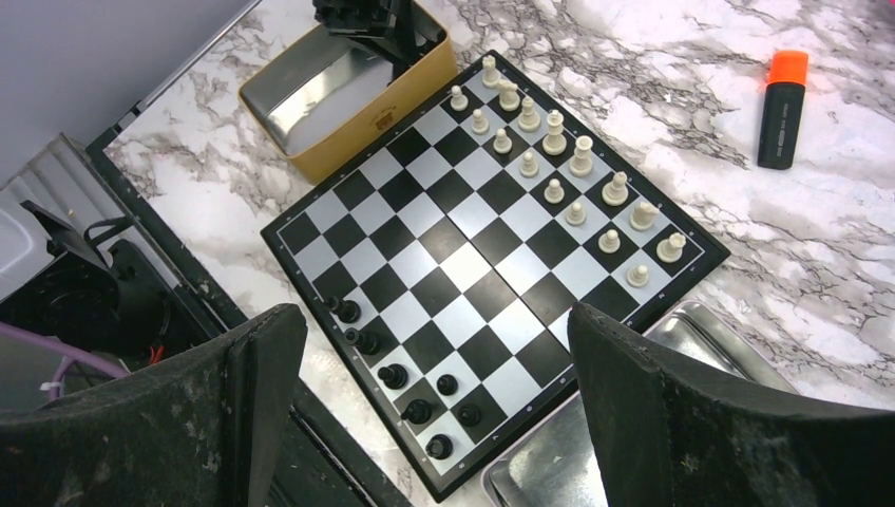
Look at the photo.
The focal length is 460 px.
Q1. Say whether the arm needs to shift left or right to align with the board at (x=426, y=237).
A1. Left.

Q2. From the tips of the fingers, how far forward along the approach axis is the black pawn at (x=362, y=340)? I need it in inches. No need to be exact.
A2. 4 in.

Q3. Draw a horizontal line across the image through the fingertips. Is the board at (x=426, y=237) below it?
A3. No.

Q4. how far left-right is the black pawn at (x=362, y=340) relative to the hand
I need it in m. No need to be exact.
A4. 0.06 m to the left.

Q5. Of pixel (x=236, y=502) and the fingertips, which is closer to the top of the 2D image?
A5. The fingertips.

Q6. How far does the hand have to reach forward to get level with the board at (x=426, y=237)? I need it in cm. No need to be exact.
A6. 18 cm.

